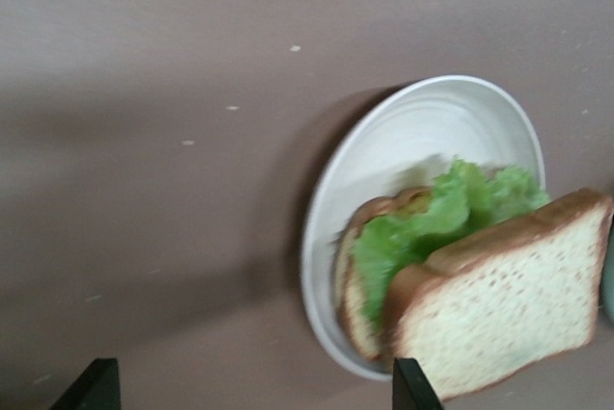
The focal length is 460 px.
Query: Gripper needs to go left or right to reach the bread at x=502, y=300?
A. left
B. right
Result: B
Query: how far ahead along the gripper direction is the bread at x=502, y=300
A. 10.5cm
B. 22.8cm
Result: A
